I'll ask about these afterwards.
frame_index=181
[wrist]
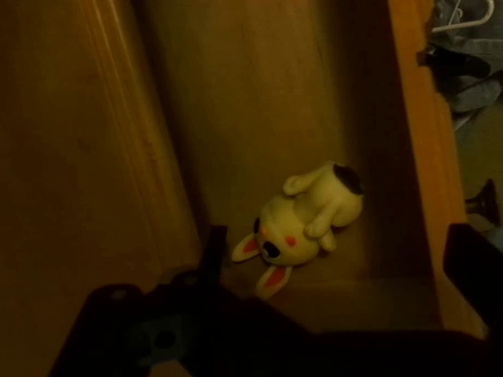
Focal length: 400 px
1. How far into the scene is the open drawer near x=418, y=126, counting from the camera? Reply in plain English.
18.8 cm from the camera.
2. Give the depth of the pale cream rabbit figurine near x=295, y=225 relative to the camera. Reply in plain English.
Its depth is about 30.6 cm.
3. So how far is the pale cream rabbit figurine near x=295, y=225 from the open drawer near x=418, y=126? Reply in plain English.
It's about 13.9 cm.
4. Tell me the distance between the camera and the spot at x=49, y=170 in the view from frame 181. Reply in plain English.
Depth: 23.5 cm.
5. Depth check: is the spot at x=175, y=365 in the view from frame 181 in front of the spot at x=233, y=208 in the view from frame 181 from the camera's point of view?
Yes
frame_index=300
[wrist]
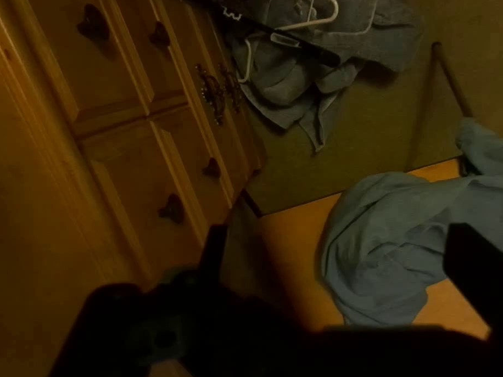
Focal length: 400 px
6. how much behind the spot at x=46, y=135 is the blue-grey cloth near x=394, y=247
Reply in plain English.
Looks like 27.4 cm.
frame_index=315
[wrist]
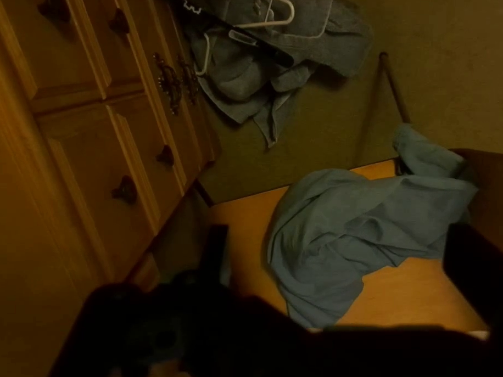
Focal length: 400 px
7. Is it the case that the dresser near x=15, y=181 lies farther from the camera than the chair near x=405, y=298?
No
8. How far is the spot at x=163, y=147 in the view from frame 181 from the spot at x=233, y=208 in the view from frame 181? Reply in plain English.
Looks like 16.8 cm.
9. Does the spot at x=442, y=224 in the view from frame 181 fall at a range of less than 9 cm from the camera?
No
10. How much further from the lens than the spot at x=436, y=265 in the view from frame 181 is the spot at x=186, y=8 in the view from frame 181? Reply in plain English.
by 15.1 cm
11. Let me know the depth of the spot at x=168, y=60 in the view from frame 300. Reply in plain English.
I'd say 52.3 cm.
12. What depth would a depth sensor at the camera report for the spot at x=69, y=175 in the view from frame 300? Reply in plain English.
Approximately 29.7 cm.
